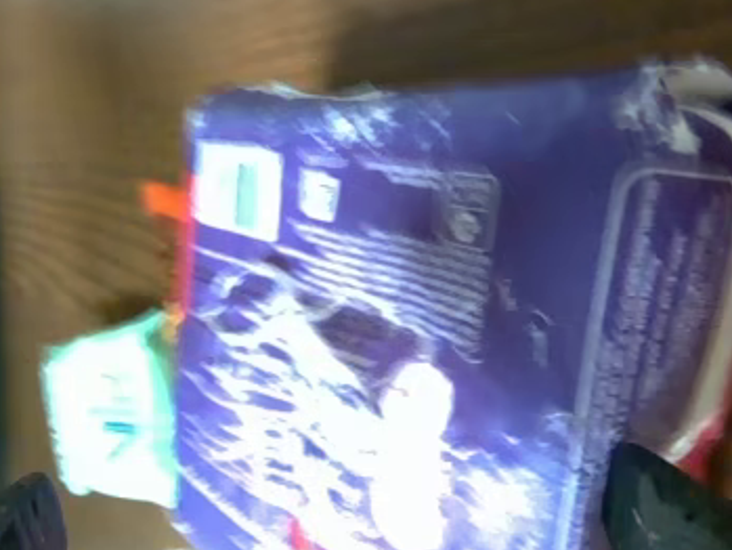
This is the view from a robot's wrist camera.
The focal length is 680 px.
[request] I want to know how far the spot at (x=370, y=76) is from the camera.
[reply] 193 millimeters, roughly.
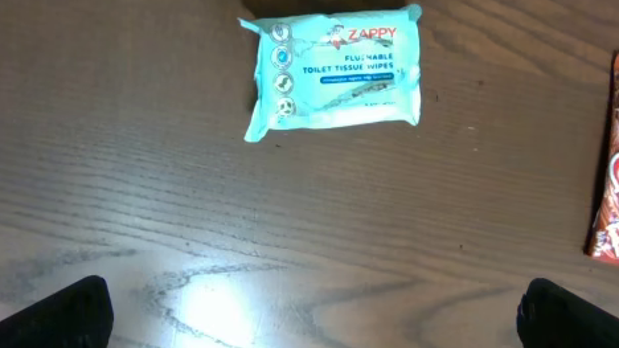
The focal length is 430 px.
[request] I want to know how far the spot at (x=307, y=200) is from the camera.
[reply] 320 millimeters, roughly.
